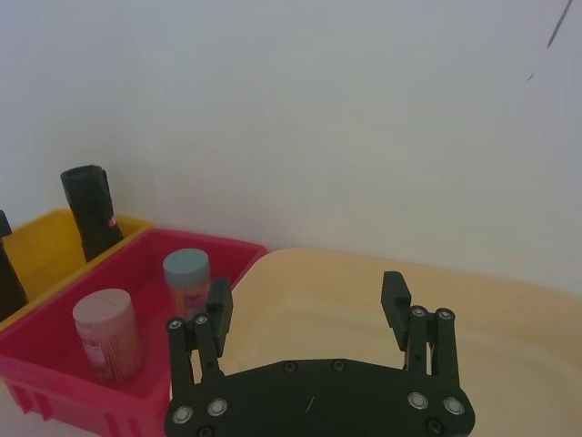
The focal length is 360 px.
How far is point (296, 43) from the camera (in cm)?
35.2
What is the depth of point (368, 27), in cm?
32.3
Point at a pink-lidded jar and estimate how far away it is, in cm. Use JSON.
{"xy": [104, 316], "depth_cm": 31.7}
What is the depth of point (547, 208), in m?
0.328
